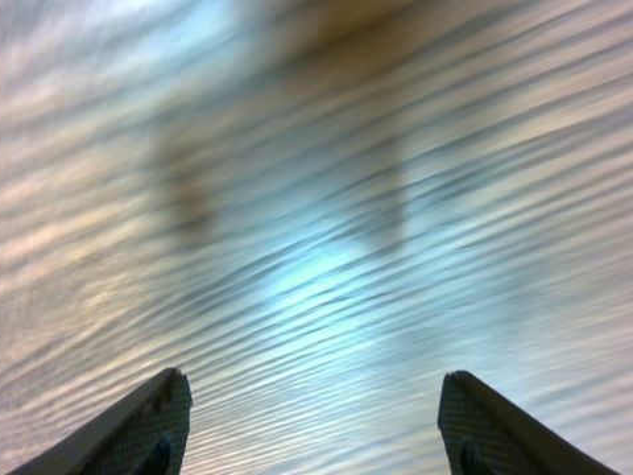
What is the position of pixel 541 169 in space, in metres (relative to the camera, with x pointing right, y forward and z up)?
(0.056, 0.107, 0.017)

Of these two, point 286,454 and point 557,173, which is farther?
point 286,454

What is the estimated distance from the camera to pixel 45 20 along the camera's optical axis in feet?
0.290

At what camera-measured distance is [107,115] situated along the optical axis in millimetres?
99

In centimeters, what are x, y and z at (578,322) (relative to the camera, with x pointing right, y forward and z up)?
(8.2, 13.4, -2.7)

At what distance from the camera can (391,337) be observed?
0.446ft

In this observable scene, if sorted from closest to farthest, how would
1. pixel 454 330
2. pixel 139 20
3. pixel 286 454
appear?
pixel 139 20 → pixel 454 330 → pixel 286 454

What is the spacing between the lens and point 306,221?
114 millimetres

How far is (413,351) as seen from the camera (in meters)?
0.139

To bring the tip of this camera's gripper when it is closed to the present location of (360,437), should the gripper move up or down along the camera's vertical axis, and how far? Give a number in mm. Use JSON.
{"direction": "down", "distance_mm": 42}

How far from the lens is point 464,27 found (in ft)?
0.296

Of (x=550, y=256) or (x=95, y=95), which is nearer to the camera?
(x=95, y=95)

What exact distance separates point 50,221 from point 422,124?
0.326 feet

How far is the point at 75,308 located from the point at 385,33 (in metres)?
0.115

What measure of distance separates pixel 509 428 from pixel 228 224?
0.079 metres

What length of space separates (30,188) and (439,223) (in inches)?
4.20

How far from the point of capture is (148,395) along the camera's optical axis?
0.252 feet

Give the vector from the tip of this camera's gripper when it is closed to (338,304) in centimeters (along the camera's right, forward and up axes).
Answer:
(0.7, 3.4, 1.5)

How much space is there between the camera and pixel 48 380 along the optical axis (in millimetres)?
145

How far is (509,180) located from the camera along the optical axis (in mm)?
108

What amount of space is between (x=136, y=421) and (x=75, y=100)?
2.85 inches

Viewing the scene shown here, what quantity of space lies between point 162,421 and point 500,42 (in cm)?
10.4

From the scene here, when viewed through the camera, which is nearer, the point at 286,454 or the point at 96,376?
the point at 96,376

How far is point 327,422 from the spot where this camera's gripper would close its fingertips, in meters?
0.072

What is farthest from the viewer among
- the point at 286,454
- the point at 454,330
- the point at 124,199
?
the point at 286,454

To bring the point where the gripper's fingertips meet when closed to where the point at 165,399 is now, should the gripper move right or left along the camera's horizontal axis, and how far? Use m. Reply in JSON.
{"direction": "left", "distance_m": 0.028}

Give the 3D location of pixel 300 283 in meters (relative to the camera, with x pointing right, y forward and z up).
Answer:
(-0.005, 0.124, -0.013)
